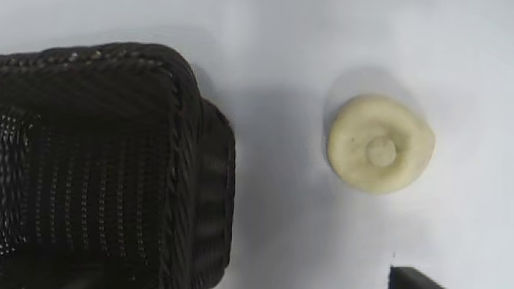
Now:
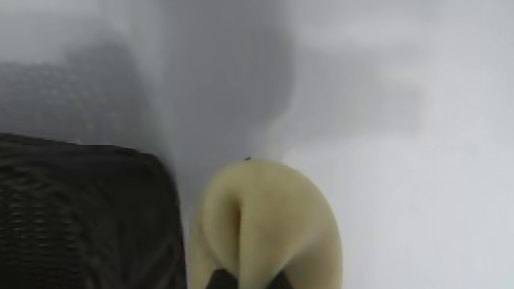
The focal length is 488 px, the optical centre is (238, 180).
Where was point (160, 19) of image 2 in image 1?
[232, 24]
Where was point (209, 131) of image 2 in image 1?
[260, 97]
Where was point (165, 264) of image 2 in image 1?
[218, 171]
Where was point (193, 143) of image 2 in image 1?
[247, 108]
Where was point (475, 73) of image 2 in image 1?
[460, 34]
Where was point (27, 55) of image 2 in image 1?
hidden
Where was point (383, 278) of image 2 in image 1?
[396, 204]
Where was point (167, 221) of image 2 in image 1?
[223, 148]
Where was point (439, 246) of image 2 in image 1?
[442, 171]
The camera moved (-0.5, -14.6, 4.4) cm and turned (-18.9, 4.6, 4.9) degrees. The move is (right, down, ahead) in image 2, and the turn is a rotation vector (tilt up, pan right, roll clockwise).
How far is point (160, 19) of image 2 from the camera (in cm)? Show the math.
Match in image 1: (232, 24)
Lens distortion: small
With the camera's turn undone = (232, 24) rotated by (18.9, -4.6, -4.9) degrees = (164, -181)
Shift in y = -181 - 19 = -200 px
Pixels from centre = -181 - 180 = -361 px
Depth = (focal length * move down - pixels from centre * move ahead) / shift = (488 * (-14.6) - (-361) * 4.4) / (-200) = (-7124.8 - (-1588.4)) / (-200) = -5536.4 / (-200) = 27.7 cm
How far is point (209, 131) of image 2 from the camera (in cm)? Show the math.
Match in image 1: (260, 97)
Lens distortion: small
With the camera's turn undone = (260, 97) rotated by (18.9, -4.6, -4.9) degrees = (205, -86)
Shift in y = -86 - 131 = -217 px
Pixels from centre = -86 - 180 = -266 px
Depth = (focal length * move down - pixels from centre * move ahead) / shift = (488 * (-14.6) - (-266) * 4.4) / (-217) = (-7124.8 - (-1170.4)) / (-217) = -5954.4 / (-217) = 27.4 cm
